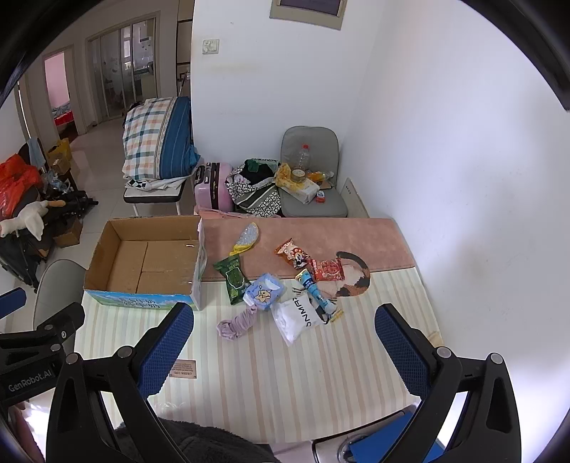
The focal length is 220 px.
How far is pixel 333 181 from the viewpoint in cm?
140.7

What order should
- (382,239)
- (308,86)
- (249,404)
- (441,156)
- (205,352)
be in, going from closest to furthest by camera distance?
(249,404)
(205,352)
(441,156)
(382,239)
(308,86)

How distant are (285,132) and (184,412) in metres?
1.374

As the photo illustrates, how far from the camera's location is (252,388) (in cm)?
42.5

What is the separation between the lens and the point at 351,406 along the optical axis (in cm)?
41.4

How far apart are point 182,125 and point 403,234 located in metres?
1.325

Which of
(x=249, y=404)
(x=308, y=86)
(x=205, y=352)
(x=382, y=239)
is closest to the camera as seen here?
(x=249, y=404)

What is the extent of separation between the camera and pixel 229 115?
1090 millimetres

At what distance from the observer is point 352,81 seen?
951mm

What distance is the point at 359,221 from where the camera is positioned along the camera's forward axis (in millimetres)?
813

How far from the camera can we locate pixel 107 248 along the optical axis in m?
0.515

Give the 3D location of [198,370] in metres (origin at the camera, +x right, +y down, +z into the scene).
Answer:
(-0.199, 0.307, 0.429)

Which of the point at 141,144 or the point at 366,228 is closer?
the point at 366,228

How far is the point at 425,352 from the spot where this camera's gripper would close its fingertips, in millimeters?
85

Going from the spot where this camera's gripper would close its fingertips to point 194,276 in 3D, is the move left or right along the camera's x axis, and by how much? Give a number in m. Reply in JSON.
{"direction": "left", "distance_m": 0.204}

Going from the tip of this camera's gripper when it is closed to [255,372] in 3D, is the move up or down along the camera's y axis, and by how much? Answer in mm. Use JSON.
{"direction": "down", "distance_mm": 273}

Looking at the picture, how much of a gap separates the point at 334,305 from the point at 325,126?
109.3 cm

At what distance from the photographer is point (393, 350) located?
0.086 metres

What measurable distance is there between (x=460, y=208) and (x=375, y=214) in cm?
51.4

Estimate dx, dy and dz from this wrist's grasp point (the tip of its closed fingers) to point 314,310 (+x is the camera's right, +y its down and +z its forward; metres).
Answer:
(0.077, 0.136, 0.399)

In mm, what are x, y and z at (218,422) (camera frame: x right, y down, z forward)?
(-146, 413, 356)

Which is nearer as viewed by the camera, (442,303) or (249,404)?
(249,404)

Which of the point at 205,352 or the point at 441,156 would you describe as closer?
the point at 205,352

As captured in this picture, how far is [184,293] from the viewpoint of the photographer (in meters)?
0.537

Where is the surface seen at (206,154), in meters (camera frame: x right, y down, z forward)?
(-0.491, -0.557, 1.272)

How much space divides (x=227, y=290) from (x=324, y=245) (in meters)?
0.343

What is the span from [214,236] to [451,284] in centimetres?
78.5
